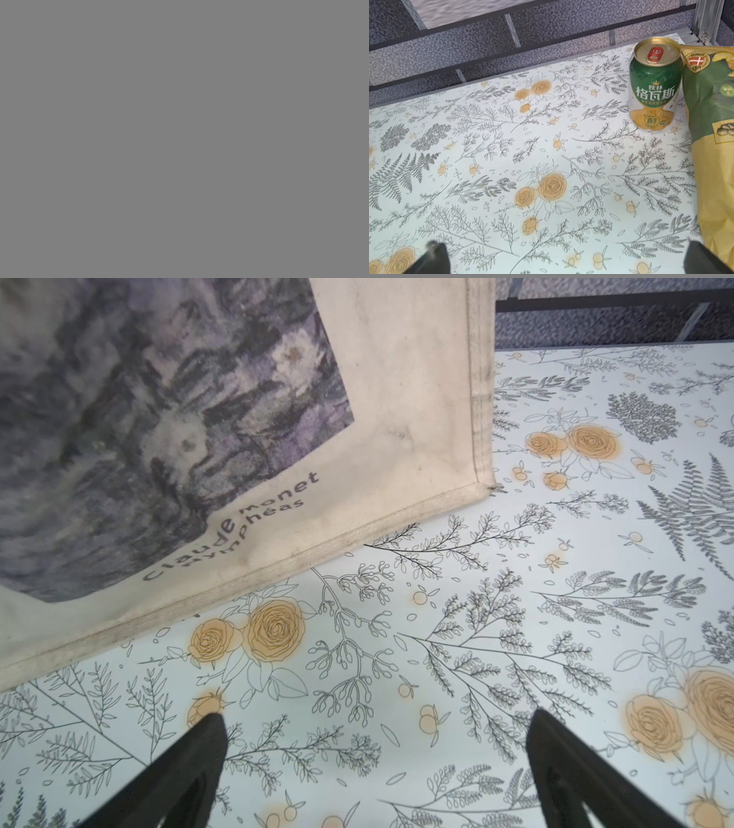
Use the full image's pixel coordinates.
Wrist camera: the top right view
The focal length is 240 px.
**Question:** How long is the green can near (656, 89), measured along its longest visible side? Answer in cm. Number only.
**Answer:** 11.9

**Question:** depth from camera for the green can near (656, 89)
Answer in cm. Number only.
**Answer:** 29.8

